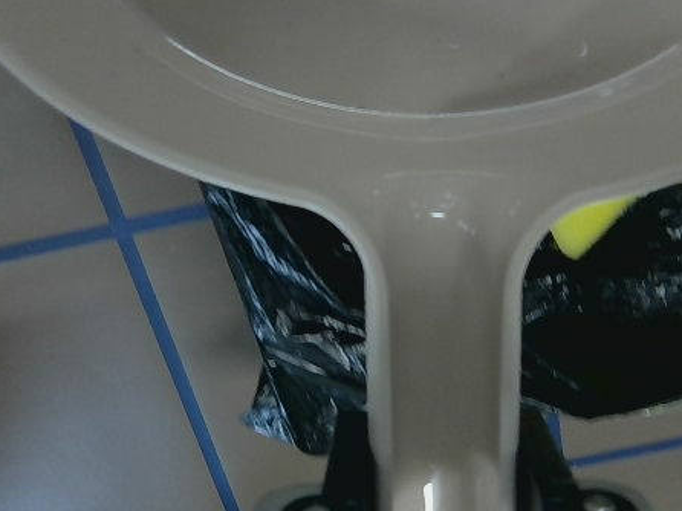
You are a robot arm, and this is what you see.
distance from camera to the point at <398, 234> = 0.15 meters
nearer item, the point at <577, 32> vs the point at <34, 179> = The point at <577, 32>
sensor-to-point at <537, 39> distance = 0.19 meters
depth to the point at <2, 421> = 0.50 meters
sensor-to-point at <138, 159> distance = 0.42 meters
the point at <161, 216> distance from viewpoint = 0.43 meters
